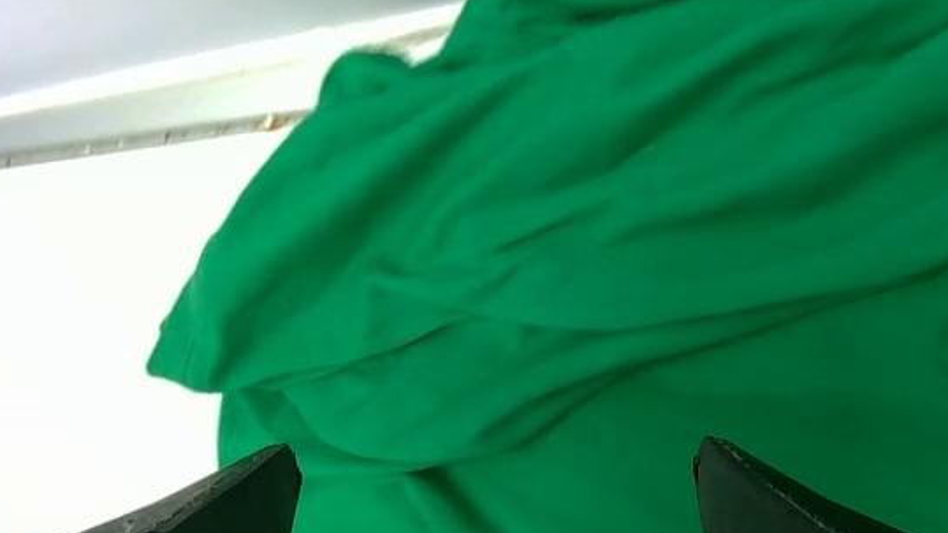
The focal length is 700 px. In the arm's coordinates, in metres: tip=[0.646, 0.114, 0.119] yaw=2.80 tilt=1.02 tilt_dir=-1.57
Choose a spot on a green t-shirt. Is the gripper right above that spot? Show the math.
Green t-shirt: pixel (658, 201)
Spot straight below the gripper: (620, 437)
Error right in the image ≈ 0.017 m
Error up in the image ≈ 0.070 m
Image right, in the arm's axes = (cos(yaw), sin(yaw)) = (cos(2.80), sin(2.80)) = (-0.942, 0.335)
Image up, in the arm's axes = (-sin(yaw), cos(yaw)) = (-0.335, -0.942)
Move = error right × image right + error up × image up = 0.017 × (-0.942, 0.335) + 0.070 × (-0.335, -0.942) = (-0.039, -0.060) m
Target = tip + move = (0.646, 0.114) + (-0.039, -0.060) = (0.607, 0.054) m
Distance to move = √((-0.039)² + (-0.060)²) = 0.072 m
Lined up (within 0.02 m)? 0.072 ≥ 0.02, so no
